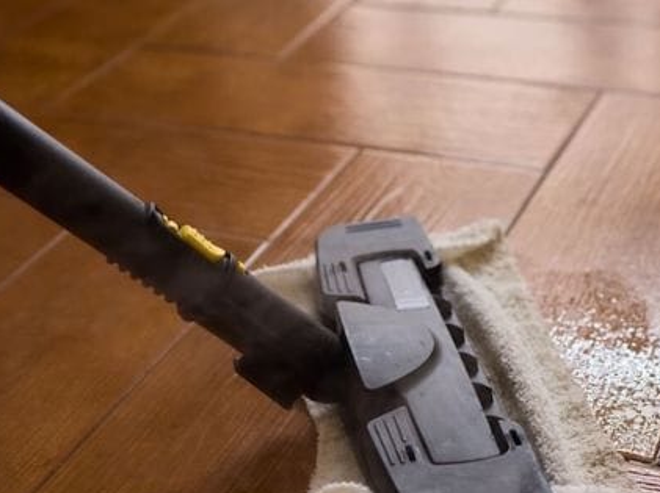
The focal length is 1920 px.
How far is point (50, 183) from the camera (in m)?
1.143
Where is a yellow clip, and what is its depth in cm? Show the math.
Location: (201, 244)
Edge pixels: (162, 218), (243, 271)
Apparent span = √((243 - 162)² + (271 - 218)²) = 97 px
Actual span ≈ 6.0 cm
Distance from the camera = focal length × actual span / apparent span = 1920 × 6.0 / 97 = 118.8 cm
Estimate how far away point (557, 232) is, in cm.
144.5
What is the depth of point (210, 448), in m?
1.263
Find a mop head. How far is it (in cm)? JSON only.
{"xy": [527, 395], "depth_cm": 123.7}
